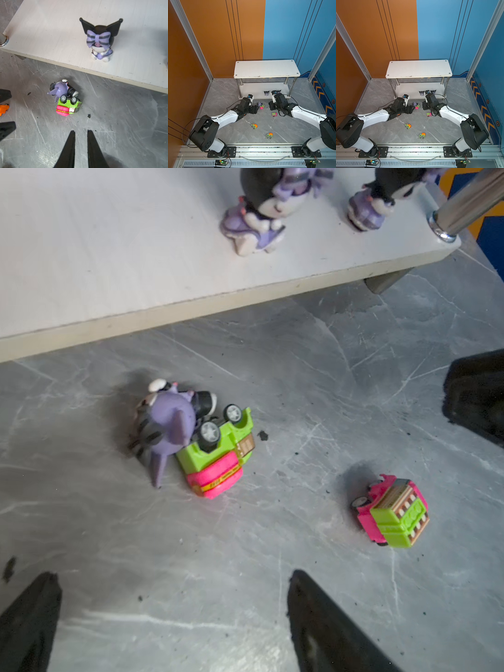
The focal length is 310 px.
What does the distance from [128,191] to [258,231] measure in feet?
0.228

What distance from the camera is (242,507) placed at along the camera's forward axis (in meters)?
0.200

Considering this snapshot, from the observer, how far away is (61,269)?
11.4cm

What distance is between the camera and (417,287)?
40.5 cm

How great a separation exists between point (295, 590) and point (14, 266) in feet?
0.489

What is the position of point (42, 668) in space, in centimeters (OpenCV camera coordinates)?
(-5.5, 6.2, 7.2)

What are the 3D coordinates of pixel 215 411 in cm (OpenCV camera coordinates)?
(-2.6, -0.5, 21.0)

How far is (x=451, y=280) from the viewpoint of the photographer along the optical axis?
1.487ft

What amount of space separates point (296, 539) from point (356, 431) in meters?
0.103

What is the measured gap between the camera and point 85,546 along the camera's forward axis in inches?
5.69

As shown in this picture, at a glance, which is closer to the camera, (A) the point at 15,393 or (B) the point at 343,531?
(A) the point at 15,393

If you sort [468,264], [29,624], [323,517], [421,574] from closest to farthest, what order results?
[29,624] < [323,517] < [421,574] < [468,264]

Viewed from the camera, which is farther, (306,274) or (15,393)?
(306,274)

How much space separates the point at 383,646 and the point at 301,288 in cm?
21.8

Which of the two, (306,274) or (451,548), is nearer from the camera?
(306,274)

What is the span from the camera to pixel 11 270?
4.02 inches

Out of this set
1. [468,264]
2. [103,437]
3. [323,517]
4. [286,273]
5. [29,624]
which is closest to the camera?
[29,624]

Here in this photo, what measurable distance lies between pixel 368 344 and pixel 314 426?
0.114 m

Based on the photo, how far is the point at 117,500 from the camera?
0.159 meters

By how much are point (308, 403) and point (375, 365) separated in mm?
95

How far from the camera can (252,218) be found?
0.526 ft

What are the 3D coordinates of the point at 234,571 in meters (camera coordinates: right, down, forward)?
(-0.012, 0.083, 0.186)

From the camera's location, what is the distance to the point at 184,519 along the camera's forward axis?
0.178 meters
